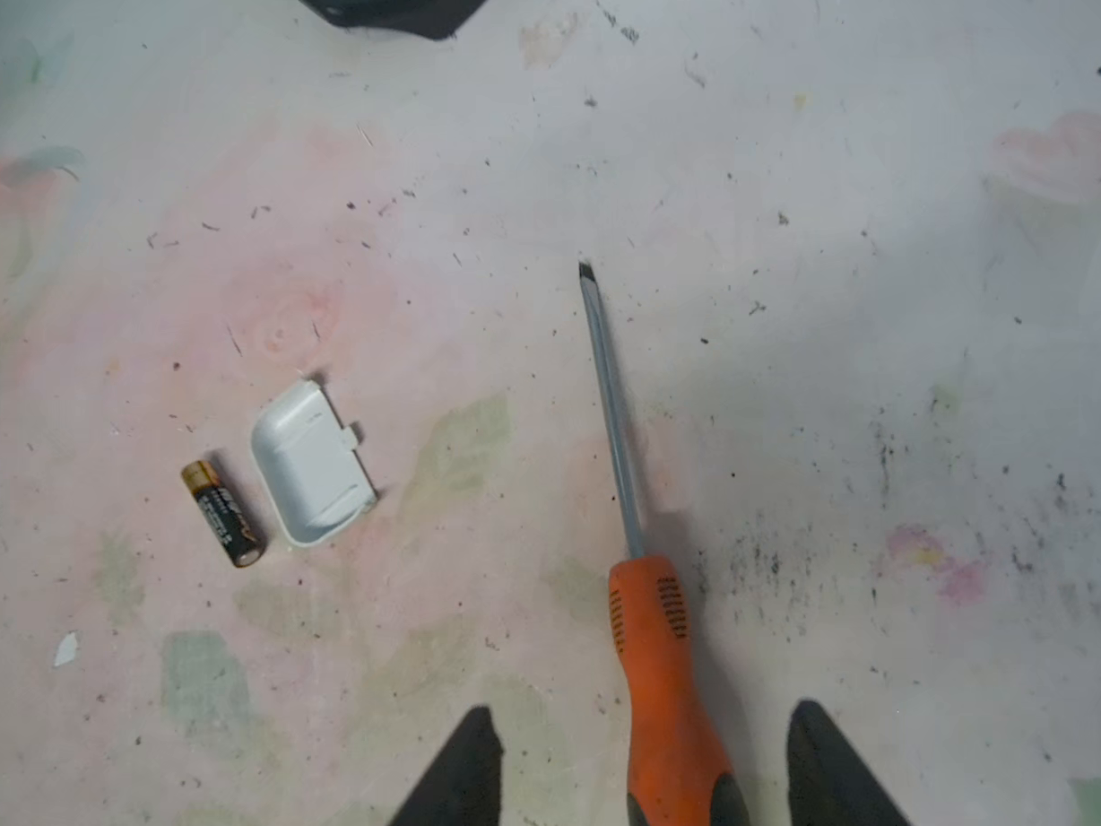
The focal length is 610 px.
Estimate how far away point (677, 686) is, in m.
0.17
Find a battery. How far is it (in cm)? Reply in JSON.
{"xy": [228, 523], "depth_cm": 21.8}
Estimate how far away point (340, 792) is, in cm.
19.6
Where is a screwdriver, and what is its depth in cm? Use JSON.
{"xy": [688, 814], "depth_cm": 14.9}
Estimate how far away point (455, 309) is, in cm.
23.1
